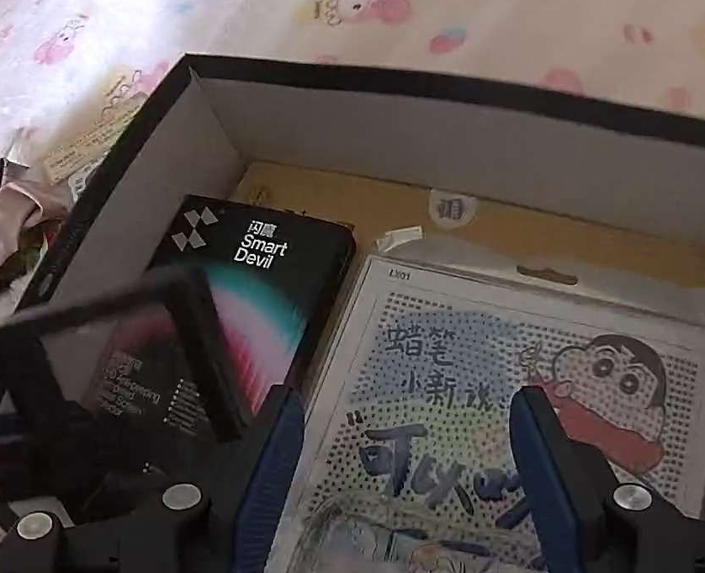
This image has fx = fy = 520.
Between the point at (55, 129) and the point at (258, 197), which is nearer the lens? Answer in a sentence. The closer one is the point at (258, 197).
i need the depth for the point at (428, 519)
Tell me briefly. Close to 18.6 cm.
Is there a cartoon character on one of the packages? Yes, there is.
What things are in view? An open box, packages, a black frame, patterned cloth, gripper fingers
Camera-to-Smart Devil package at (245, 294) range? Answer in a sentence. Its depth is about 24.6 cm.
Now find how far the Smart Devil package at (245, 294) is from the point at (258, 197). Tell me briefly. Approximately 7.8 cm.
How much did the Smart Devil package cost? The photo doesn't show its price, so I can't tell.
